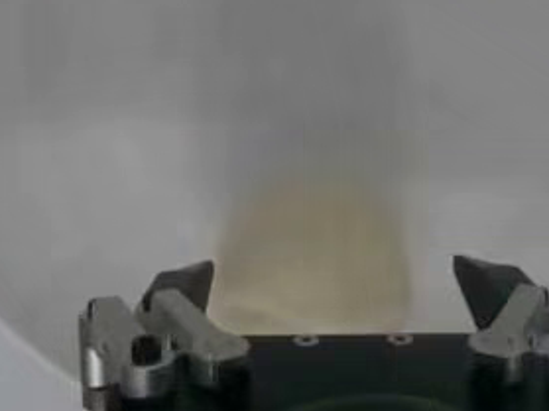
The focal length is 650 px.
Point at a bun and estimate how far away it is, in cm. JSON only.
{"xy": [313, 244], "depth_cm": 26.9}
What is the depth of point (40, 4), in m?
0.23
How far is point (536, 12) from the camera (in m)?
0.27
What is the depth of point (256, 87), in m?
0.26
